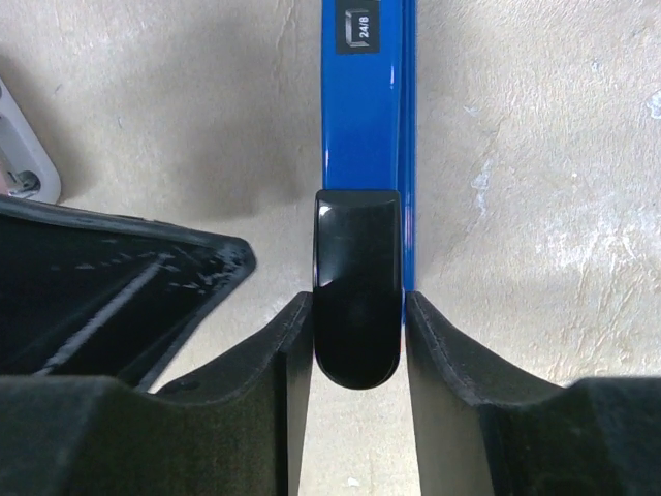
<question>Distance, pixel (234, 64) to pixel (161, 361)?
1: 11.5cm
2: 7.6cm
3: 5.0cm
4: 17.6cm</question>
<answer>1</answer>
<question>Depth difference? pixel (560, 324) vs. pixel (161, 361).
1: 5.4cm
2: 3.3cm</question>
<answer>1</answer>
<question>In terms of distance to the camera, which is greater: pixel (657, 42) or pixel (64, 319)?
1: pixel (64, 319)
2: pixel (657, 42)</question>
<answer>2</answer>
<question>farther from camera: pixel (407, 301) or pixel (234, 64)?
1: pixel (234, 64)
2: pixel (407, 301)</question>
<answer>1</answer>
<question>So how far away from us is pixel (34, 306) in this picture?
1: 11.0cm
2: 5.9cm</question>
<answer>1</answer>
